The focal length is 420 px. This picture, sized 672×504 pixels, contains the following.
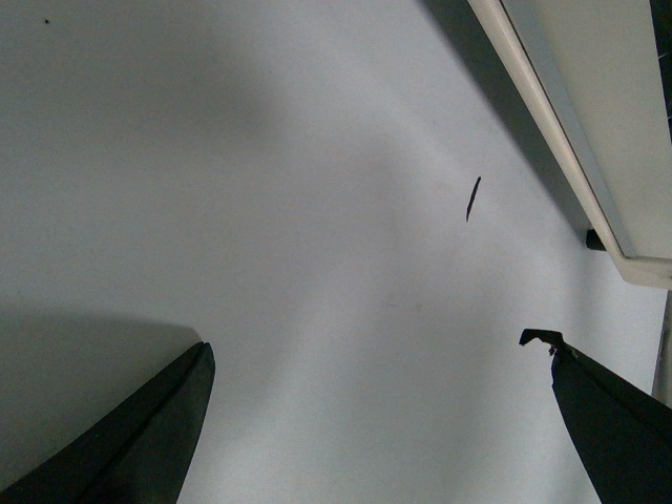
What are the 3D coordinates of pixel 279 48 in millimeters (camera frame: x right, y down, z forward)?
(-15, -55, 109)

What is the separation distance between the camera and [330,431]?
134 mm

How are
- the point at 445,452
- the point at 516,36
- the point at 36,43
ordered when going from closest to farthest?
1. the point at 36,43
2. the point at 516,36
3. the point at 445,452

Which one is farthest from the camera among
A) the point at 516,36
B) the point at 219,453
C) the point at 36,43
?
the point at 516,36

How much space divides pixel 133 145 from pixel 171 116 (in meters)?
0.011

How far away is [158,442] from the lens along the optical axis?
76 mm

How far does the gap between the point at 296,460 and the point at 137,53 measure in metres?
0.113

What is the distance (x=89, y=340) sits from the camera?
84mm

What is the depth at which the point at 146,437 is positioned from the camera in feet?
0.236

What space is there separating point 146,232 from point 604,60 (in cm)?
14.2

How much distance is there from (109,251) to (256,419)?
0.191ft

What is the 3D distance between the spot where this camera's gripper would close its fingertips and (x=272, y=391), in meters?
0.034

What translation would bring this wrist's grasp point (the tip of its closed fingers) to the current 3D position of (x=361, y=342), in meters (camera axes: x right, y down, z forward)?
(0.000, 0.007, 0.040)

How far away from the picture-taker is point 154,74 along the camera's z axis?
0.291 ft

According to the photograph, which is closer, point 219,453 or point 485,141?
point 219,453

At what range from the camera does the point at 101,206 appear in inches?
3.30

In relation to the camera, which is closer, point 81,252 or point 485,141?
point 81,252

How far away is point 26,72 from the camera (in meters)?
0.074

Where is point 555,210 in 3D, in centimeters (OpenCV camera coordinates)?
(14.4, -3.1, 27.2)

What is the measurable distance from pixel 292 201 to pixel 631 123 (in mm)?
131

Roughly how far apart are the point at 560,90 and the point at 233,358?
14.3 cm

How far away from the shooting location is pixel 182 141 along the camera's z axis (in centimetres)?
9.4

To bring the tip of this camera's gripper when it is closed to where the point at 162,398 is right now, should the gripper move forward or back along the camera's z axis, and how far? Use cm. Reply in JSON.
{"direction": "back", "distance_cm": 2.4}

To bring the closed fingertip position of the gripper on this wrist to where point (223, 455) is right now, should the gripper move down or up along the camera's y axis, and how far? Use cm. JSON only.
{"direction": "down", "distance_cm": 2.9}

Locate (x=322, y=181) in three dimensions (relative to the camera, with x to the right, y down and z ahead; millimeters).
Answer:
(-4, -23, 124)

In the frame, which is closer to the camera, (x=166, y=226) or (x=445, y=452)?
(x=166, y=226)

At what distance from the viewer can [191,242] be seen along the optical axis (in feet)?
0.318
